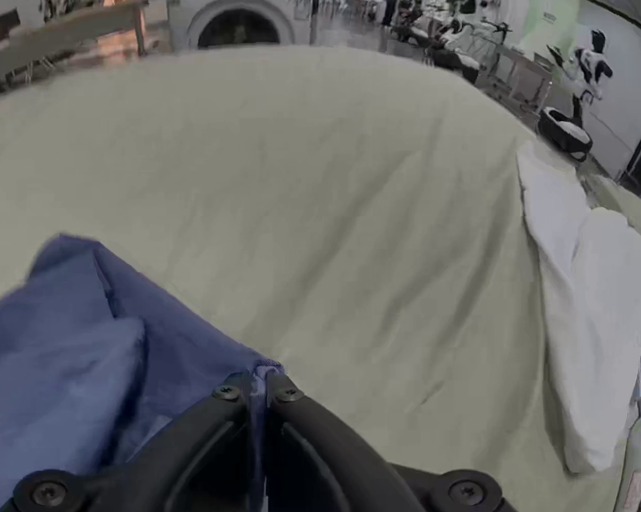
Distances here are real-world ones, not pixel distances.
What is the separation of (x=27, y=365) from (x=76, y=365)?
0.109ft

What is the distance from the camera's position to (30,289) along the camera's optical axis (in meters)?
0.112

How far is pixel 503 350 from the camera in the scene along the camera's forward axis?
0.596 ft

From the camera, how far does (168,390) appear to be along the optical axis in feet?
0.379

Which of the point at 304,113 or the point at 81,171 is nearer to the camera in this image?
the point at 81,171

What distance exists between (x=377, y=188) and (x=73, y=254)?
0.810ft

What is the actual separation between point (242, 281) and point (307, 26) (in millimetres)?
1249

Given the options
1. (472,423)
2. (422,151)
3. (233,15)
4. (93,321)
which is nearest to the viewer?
(93,321)

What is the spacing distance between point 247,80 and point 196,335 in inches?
16.83

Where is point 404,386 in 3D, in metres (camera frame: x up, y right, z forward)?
(-0.076, 0.052, 0.160)

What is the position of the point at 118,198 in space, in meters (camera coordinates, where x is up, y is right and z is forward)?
(0.051, -0.173, 0.208)

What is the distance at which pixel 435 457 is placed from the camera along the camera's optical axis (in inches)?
5.35

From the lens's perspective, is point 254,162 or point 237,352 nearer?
point 237,352

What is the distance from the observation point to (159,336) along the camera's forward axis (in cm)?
12.4

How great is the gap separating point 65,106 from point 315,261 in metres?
0.507

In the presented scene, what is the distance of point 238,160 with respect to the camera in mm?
259

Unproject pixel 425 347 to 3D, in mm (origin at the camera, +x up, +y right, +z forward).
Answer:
(-58, 69, 177)

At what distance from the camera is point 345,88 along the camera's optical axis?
1.395ft

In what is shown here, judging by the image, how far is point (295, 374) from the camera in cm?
15.5

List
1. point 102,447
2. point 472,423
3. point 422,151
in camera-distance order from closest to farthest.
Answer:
point 102,447, point 472,423, point 422,151

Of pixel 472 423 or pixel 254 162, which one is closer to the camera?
pixel 472 423

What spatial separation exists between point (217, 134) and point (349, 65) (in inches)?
15.87

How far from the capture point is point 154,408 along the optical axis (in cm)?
11.0
